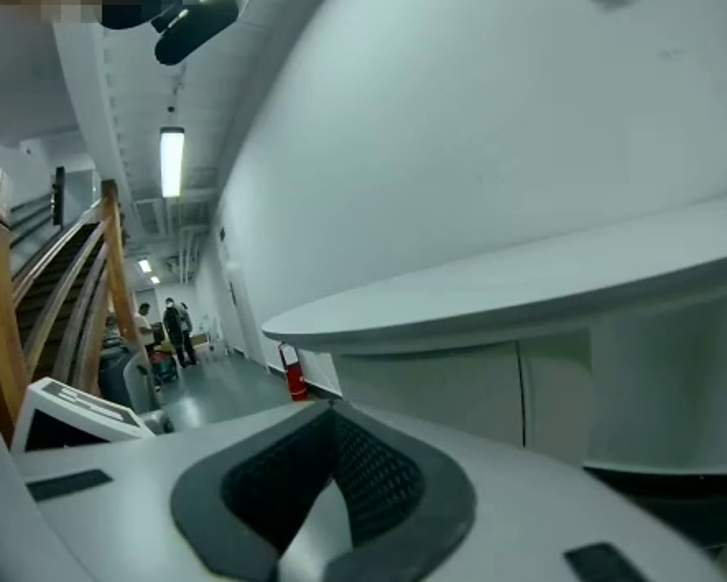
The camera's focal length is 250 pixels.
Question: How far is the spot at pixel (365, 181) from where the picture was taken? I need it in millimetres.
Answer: 945mm

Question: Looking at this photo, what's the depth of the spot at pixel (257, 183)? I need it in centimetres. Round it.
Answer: 173cm

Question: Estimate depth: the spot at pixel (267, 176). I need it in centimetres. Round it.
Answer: 158cm

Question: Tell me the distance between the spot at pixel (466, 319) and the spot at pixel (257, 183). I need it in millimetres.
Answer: 2015mm

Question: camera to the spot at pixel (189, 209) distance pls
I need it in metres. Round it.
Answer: 3.00m

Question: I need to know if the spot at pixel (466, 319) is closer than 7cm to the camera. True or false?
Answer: false

